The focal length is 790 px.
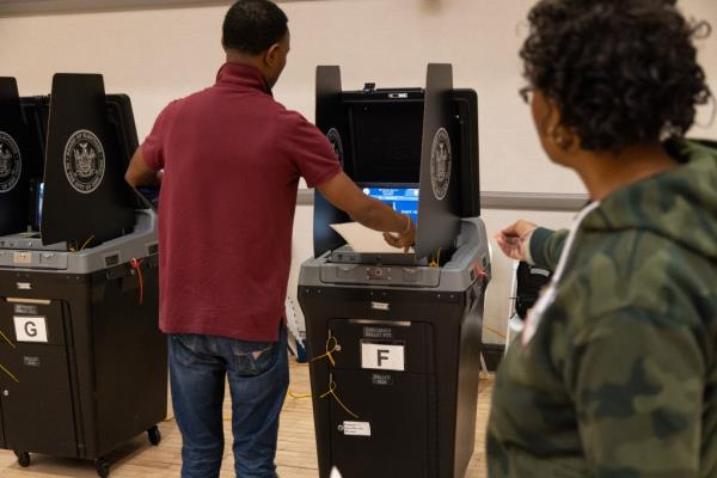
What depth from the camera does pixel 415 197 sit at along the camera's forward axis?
2611mm

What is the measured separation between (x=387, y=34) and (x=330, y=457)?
2200mm

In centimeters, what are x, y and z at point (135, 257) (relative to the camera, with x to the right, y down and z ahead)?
(-84, 7, 299)

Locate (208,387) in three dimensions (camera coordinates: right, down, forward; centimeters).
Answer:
(-41, 41, 217)

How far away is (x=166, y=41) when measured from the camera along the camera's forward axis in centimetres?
431

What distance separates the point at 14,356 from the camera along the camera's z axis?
9.61 feet

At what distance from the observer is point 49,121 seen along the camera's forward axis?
2.65 m

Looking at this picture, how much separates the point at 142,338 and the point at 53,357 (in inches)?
13.8

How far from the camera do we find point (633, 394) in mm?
845

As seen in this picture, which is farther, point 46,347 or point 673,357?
point 46,347

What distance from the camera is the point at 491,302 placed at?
159 inches

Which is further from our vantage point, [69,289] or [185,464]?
[69,289]

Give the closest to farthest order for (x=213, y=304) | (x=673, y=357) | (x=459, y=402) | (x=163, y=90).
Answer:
(x=673, y=357)
(x=213, y=304)
(x=459, y=402)
(x=163, y=90)

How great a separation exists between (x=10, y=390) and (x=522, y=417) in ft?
8.26

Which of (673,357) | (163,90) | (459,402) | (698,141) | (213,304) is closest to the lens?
(673,357)

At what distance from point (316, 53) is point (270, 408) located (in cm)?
236

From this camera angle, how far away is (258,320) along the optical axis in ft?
6.72

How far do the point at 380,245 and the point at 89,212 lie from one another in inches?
46.6

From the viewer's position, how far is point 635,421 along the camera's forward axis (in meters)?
0.85

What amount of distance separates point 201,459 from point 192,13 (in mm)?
2739

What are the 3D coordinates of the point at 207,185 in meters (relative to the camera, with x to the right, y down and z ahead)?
(-0.38, -0.13, 1.97)

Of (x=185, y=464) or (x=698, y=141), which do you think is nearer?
(x=698, y=141)

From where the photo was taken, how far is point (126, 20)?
4.37 metres
